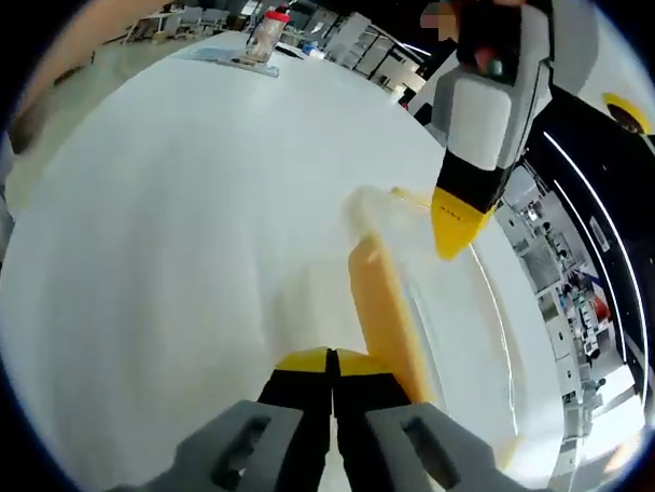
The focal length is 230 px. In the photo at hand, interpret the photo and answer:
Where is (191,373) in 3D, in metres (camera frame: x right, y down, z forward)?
(-0.074, 0.068, 0.092)

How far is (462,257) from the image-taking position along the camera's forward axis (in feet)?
1.084

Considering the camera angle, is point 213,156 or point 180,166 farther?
point 213,156

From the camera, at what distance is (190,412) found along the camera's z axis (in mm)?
78

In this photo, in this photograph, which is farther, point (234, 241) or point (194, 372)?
point (234, 241)

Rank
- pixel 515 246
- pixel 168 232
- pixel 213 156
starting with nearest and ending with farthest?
pixel 168 232 → pixel 213 156 → pixel 515 246

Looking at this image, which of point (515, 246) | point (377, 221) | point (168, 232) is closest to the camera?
point (168, 232)

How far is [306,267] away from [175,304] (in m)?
0.099

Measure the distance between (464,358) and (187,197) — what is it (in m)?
0.317

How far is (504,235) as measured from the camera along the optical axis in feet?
2.261

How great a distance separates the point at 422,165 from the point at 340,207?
39.7 centimetres

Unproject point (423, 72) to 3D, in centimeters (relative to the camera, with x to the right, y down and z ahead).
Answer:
(146.5, -270.3, 252.4)

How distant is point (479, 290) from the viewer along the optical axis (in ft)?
1.002

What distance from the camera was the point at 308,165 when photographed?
9.98 inches

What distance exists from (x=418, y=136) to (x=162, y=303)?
931mm

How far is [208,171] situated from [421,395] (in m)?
0.217

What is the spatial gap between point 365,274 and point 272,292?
0.072 metres

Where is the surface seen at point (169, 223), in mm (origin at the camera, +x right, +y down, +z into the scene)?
(-112, -16, 133)

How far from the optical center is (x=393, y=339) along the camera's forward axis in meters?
0.082

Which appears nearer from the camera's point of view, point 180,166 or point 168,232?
point 168,232

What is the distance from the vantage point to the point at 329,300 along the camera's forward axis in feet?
0.539

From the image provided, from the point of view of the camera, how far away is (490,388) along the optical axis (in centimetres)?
19.3

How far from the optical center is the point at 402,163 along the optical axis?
430 millimetres
